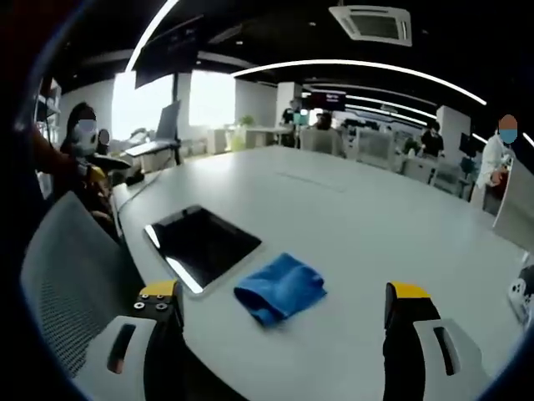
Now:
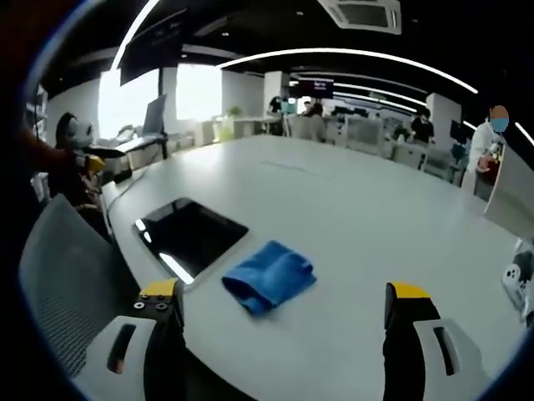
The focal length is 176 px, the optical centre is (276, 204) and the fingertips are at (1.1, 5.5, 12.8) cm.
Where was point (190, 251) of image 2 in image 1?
[197, 257]
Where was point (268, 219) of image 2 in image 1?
[280, 230]
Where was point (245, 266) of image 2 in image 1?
[258, 278]
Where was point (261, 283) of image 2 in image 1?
[273, 295]
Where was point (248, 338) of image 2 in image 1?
[257, 348]
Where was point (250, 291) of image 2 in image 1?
[262, 303]
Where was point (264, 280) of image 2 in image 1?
[277, 291]
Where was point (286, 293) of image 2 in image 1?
[298, 305]
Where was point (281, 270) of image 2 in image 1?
[293, 283]
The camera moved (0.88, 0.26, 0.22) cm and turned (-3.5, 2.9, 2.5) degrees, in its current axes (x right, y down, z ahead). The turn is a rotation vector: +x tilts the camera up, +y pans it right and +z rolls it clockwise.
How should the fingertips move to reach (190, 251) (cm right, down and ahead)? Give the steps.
In image 1: (197, 257)
Lens distortion: too large to triangulate
Depth ≈ 25.0 cm
Right of the camera ≈ -13.7 cm
Down from the camera ≈ 7.5 cm
Offset = (right, down, depth) − fingertips = (-13.7, 7.5, 25.0) − (1.1, 5.5, 12.8) = (-14.8, 2.0, 12.2) cm
Between the fingers? no
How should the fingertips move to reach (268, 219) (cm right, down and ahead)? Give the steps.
In image 1: (280, 230)
Lens distortion: small
Without the rotation = (280, 230) rotated by (3.5, -2.9, -2.5) degrees = (272, 219)
Shift in x = 272 − 268 = 4 px, too small to triangulate
Depth ≈ 34.8 cm
Right of the camera = (x − centre x) × depth ÷ focal length = (268 − 276) × 34.8 ÷ 176 = -1.6 cm
Down from the camera = (y − centre y) × depth ÷ focal length = (219 − 204) × 34.8 ÷ 176 = 3.0 cm
Offset = (right, down, depth) − fingertips = (-1.6, 3.0, 34.8) − (1.1, 5.5, 12.8) = (-2.7, -2.5, 22.0) cm
Between the fingers? no
